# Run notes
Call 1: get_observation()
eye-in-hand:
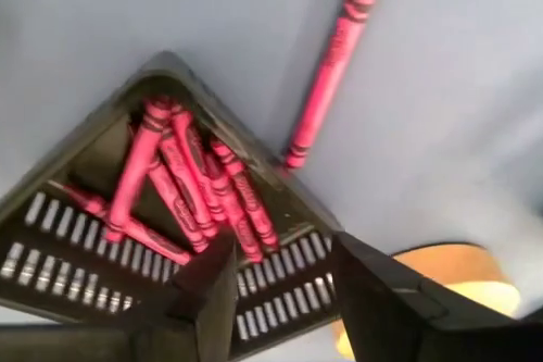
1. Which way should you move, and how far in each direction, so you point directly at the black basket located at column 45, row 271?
3.8 inches to the left and 1.0 inches down
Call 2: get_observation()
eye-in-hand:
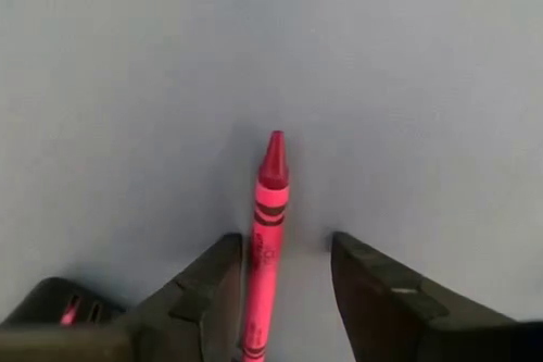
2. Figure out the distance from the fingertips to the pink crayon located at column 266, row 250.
0.6 inches
